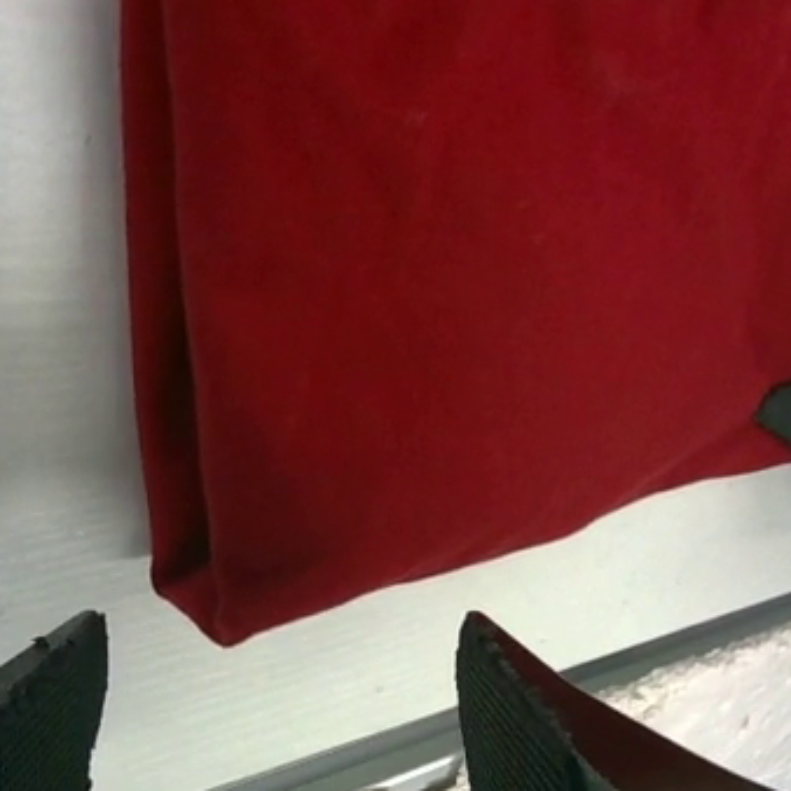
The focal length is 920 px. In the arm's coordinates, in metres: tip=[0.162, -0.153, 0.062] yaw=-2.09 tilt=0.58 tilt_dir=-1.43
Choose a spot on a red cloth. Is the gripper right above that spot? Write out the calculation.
Red cloth: pixel (497, 225)
Going straight down, the gripper lands at: (176, 549)
Error right in the image ≈ 0.061 m
Error up in the image ≈ 0.060 m
Image right, in the arm's axes = (cos(yaw), sin(yaw)) = (cos(-2.09), sin(-2.09)) = (-0.496, -0.868)
Image up, in the arm's axes = (-sin(yaw), cos(yaw)) = (0.868, -0.496)
Move = error right * image right + error up * image up = 0.061 * (-0.496, -0.868) + 0.060 * (0.868, -0.496) = (0.022, -0.083) m
Goal = tip + move = (0.162, -0.153) + (0.022, -0.083) = (0.184, -0.236) m
Distance to move = sqrt(0.022^2 + (-0.083)^2) = 0.086 m
Lined up (within 0.02 m)? 0.086 >= 0.02, so no
